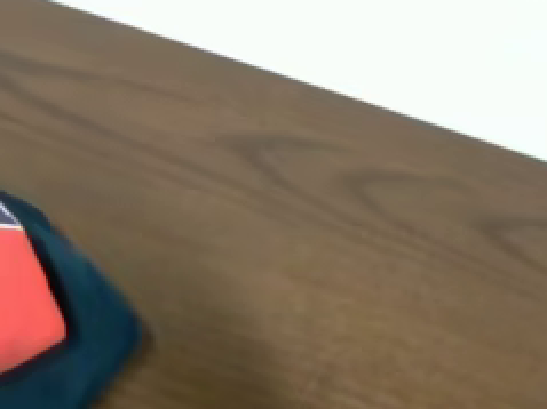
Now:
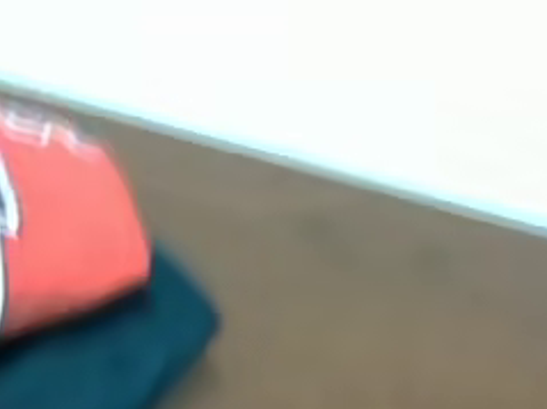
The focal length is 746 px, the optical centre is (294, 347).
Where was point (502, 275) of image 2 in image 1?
[430, 204]
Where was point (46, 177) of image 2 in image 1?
out of view
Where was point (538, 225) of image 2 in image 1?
[480, 136]
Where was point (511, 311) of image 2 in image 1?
[430, 250]
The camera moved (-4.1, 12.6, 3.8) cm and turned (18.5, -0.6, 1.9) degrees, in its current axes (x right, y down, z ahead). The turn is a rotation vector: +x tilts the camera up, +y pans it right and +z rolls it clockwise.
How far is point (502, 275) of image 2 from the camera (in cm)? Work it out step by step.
Match in image 1: (430, 204)
Lens distortion: small
Without the rotation = (430, 204) rotated by (-18.5, 0.6, -1.9) degrees = (436, 443)
Disparity in y = 443 - 275 = 168 px
Pixels from centre = 443 - 347 = 96 px
Depth = (focal length * move down - pixels from centre * move ahead) / disparity = (746 * 12.6 - 96 * 3.8) / 168 = (9399.6 - 364.8) / 168 = 9034.8 / 168 = 53.8 cm
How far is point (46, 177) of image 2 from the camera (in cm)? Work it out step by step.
Match in image 1: out of view, so can't triangulate
Estimated depth: about 24.8 cm
